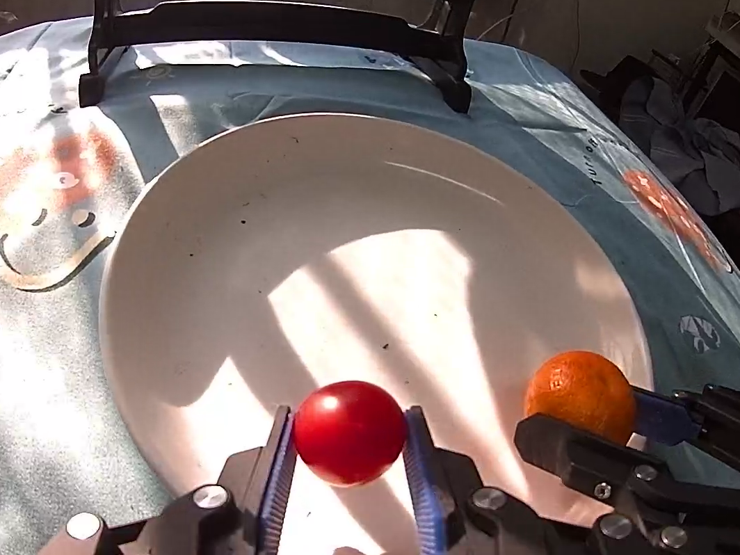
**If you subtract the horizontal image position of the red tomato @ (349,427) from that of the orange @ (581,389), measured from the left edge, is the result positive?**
Yes

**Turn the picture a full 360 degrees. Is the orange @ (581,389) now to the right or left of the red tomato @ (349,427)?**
Right

